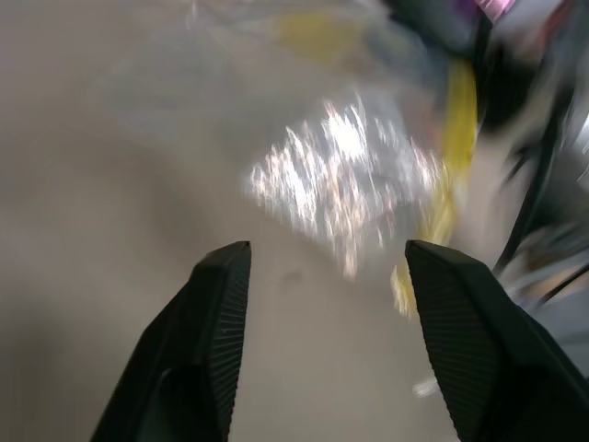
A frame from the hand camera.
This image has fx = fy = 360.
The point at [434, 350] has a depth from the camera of 3.2in.
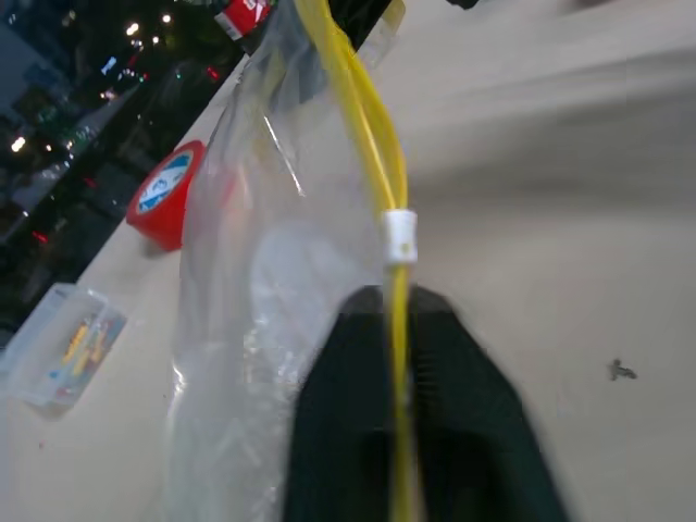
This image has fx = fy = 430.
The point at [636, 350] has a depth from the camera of 5.2in.
